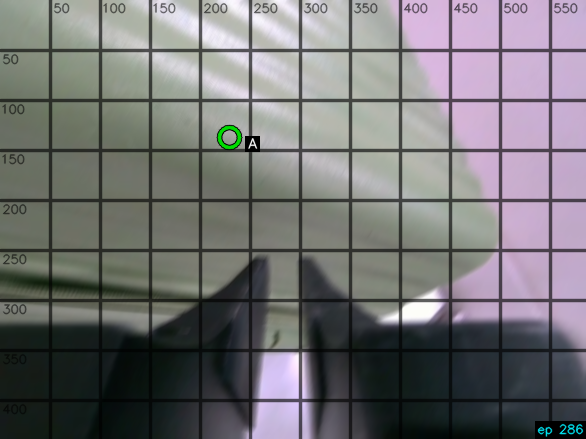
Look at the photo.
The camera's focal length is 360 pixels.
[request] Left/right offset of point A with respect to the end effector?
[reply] Around 16 mm left.
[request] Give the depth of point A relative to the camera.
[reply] 119 mm, roughly.
